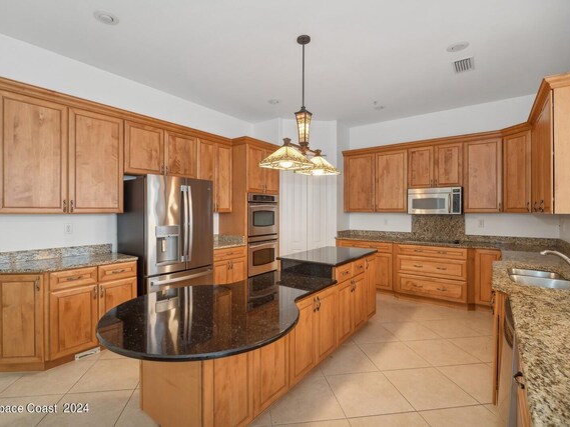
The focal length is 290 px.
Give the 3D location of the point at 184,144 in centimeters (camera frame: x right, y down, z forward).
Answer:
(-132, -90, 373)

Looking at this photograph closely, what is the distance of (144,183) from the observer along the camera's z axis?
9.92 ft

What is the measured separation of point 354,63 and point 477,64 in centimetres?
134

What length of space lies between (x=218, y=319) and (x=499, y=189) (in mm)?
4398

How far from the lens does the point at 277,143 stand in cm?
507

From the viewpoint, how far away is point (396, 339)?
322 centimetres

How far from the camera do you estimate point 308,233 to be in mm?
5131

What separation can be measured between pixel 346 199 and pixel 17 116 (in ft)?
15.3

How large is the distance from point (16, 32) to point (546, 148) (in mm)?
4544

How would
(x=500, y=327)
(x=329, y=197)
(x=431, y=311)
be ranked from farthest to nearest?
(x=329, y=197) > (x=431, y=311) > (x=500, y=327)

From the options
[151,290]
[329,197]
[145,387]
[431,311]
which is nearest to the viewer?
[145,387]

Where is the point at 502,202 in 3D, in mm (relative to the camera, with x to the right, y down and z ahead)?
(3011, -153, 4183)

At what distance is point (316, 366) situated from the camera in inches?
99.2

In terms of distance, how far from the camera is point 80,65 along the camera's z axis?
3.04 meters

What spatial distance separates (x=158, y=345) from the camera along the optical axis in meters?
1.16

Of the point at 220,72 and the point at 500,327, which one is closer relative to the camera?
the point at 500,327

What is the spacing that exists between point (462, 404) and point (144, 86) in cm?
457

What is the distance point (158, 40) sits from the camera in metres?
2.66

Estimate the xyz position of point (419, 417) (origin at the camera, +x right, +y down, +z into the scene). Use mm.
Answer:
(908, 1391, 2019)

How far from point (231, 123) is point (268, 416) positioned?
428 cm

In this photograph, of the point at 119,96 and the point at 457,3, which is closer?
the point at 457,3

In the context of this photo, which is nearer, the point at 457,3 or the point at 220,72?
the point at 457,3

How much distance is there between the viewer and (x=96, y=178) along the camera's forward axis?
2908mm
